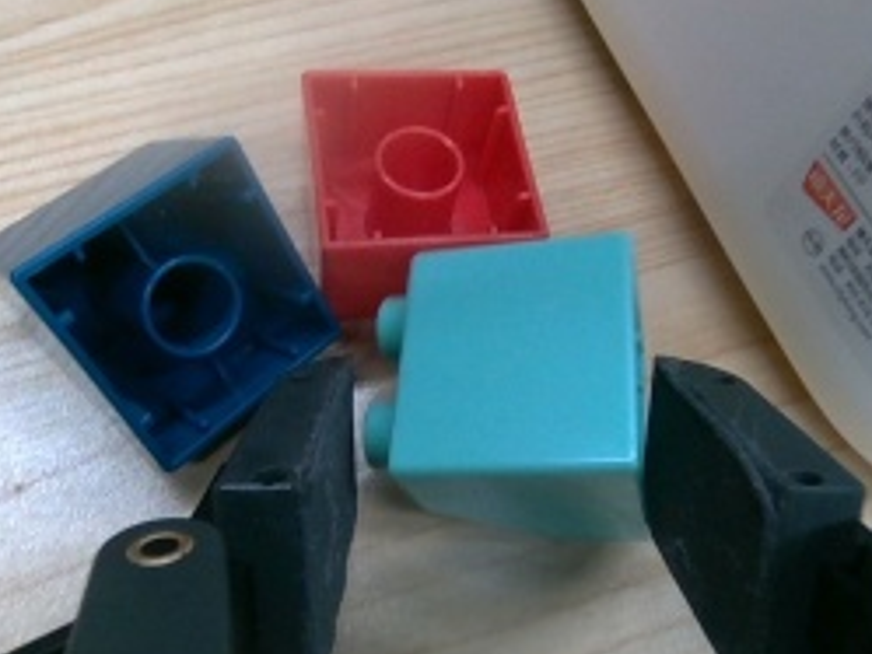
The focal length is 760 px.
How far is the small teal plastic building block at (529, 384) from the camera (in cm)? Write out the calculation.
Actual span: about 2.6 cm
Opposite edges: (397, 384), (646, 384)
Span in the image = 646 - 397 = 249 px
Distance from the camera = focal length * actual span / span in the image = 760 * 2.6 / 249 = 7.9 cm
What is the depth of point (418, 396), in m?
0.083
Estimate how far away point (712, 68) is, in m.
0.113
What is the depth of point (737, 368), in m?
0.128
